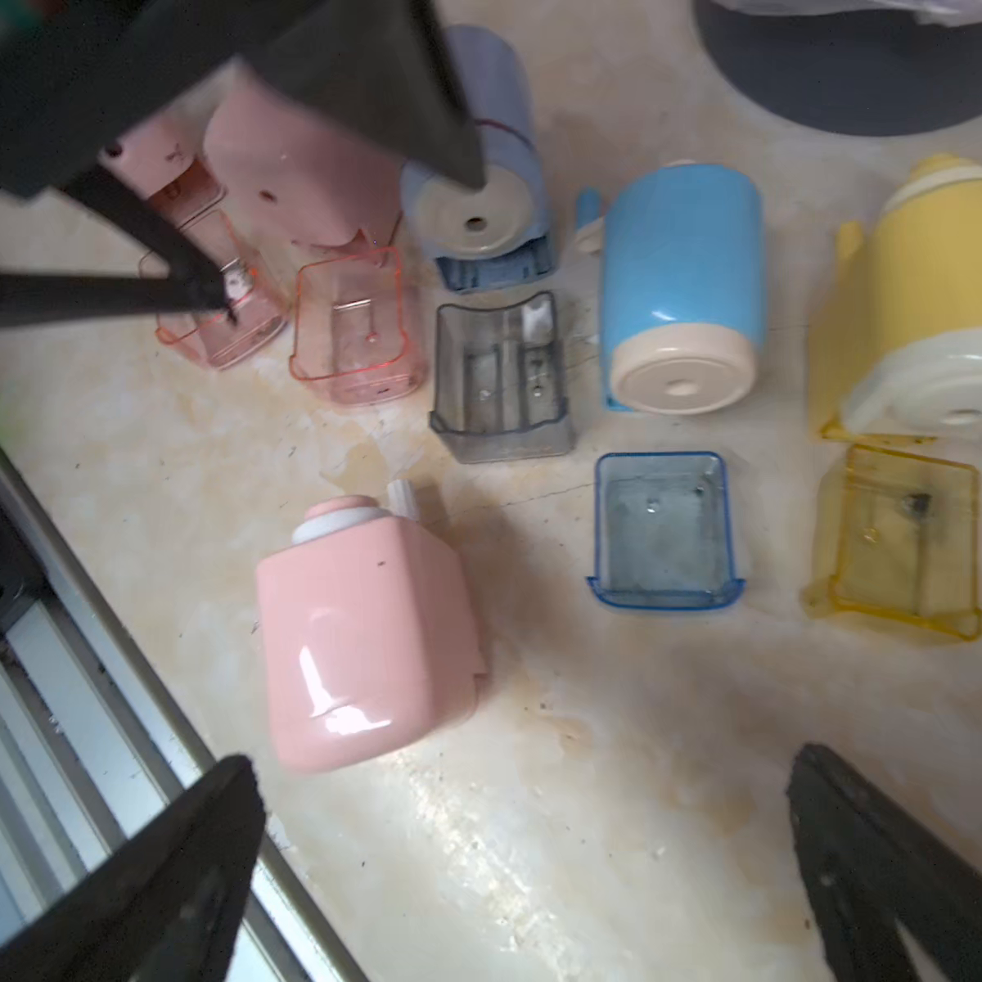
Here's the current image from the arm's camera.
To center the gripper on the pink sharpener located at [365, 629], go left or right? left
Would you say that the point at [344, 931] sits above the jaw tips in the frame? no
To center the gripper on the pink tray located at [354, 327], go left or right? left
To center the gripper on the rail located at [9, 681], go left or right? left
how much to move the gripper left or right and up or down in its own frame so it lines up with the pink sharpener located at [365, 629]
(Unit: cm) 4.8 to the left, 2.4 down
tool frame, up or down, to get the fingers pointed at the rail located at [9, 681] down
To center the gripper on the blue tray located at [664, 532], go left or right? right
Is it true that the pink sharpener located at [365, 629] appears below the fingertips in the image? no
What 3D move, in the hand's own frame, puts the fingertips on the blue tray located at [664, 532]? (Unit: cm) 6.1 to the right, 3.7 down, 14.3 forward
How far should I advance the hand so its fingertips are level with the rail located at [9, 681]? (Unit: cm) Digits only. 13.3
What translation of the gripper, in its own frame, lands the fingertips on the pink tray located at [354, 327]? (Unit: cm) 9.0 to the left, 2.7 up, 23.0 forward
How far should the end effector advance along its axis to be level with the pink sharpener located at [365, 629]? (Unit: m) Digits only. 0.069
